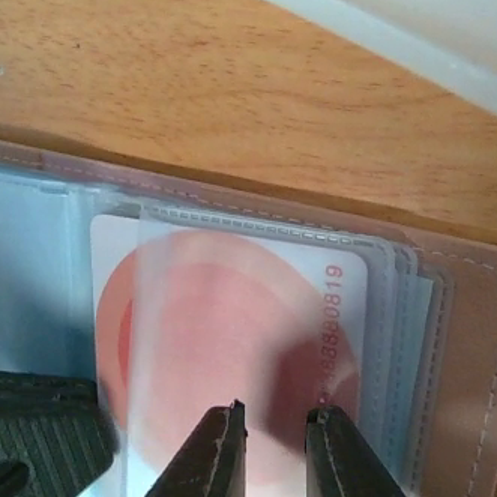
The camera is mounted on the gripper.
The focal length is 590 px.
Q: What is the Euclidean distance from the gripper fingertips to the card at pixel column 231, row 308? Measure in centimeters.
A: 2.2
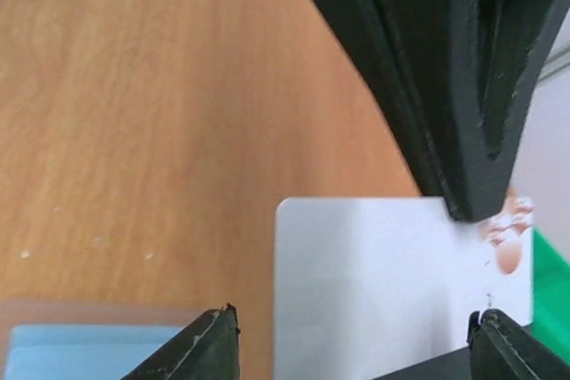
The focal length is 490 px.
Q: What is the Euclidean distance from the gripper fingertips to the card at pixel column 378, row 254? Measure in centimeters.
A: 1.7
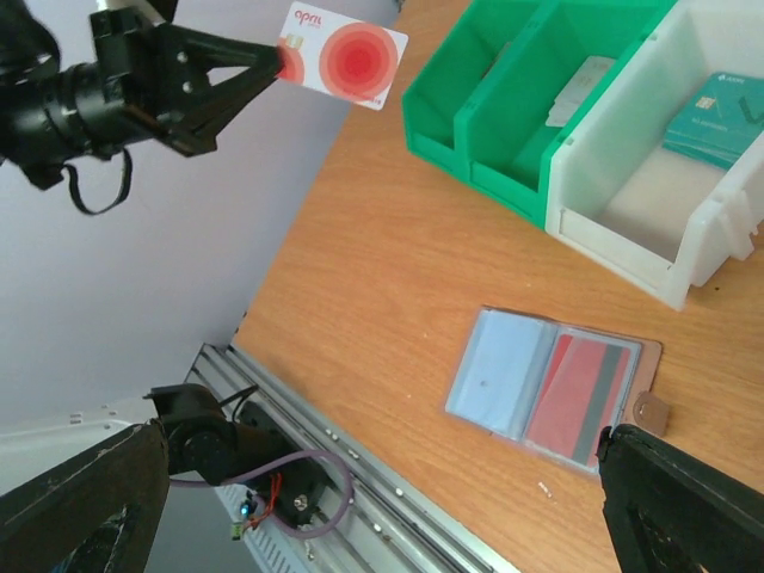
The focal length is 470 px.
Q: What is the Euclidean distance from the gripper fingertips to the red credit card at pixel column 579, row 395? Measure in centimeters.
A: 28.1
